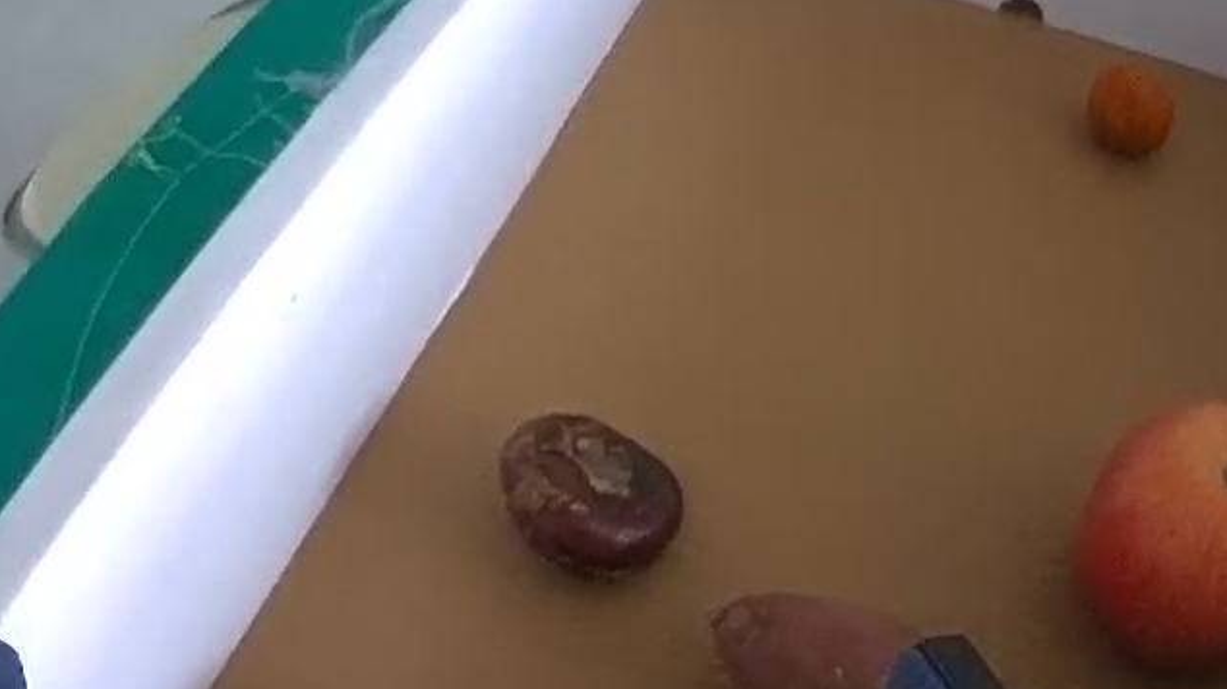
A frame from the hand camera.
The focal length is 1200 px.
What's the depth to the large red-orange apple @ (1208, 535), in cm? roughly 22.7 cm
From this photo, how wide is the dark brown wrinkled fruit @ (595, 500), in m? roughly 0.046 m
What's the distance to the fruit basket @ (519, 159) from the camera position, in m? roughly 0.365 m
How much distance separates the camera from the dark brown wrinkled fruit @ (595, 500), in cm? roughly 27.6 cm
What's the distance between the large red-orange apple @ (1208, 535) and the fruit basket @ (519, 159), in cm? roughly 22.5 cm
